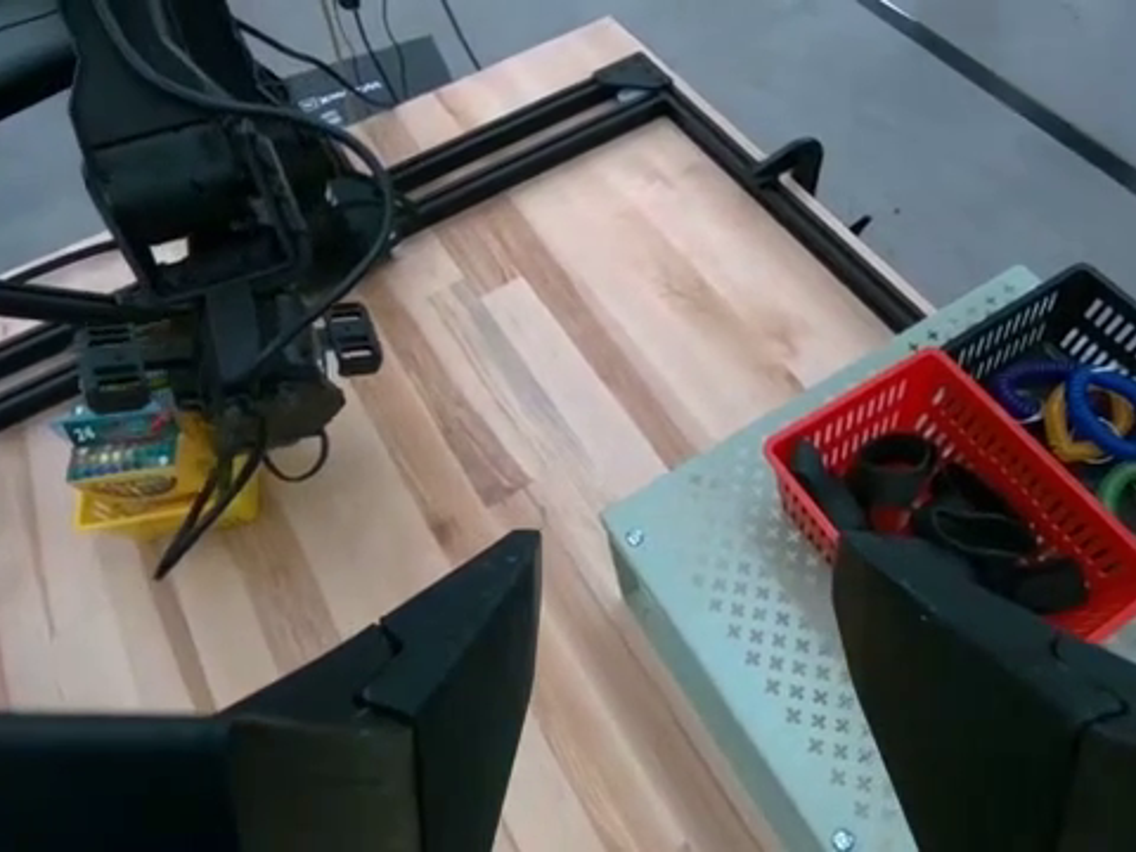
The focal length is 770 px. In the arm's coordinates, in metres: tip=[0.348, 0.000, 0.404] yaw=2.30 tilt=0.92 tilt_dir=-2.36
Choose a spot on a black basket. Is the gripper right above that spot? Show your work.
Black basket: pixel (1075, 318)
Spot straight below the gripper: (679, 828)
Offset right in the image ≈ 0.234 m
Offset up in the image ≈ 0.241 m
Image right, in the arm's axes = (cos(yaw), sin(yaw)) = (cos(2.30), sin(2.30)) = (-0.666, 0.746)
Image up, in the arm's axes = (-sin(yaw), cos(yaw)) = (-0.746, -0.666)
Move = offset right * image right + offset up * image up = 0.234 * (-0.666, 0.746) + 0.241 * (-0.746, -0.666) = (-0.336, 0.014) m
Target = tip + move = (0.348, 0.000) + (-0.336, 0.014) = (0.012, 0.014) m
Length of the move = sqrt((-0.336)^2 + 0.014^2) = 0.336 m
Lined up (within 0.02 m)? 0.336 >= 0.02, so no
